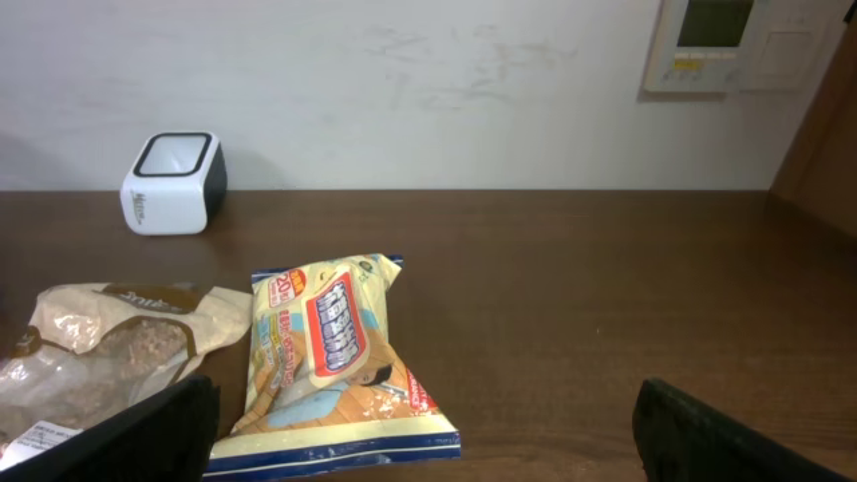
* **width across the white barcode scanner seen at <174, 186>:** 12 cm.
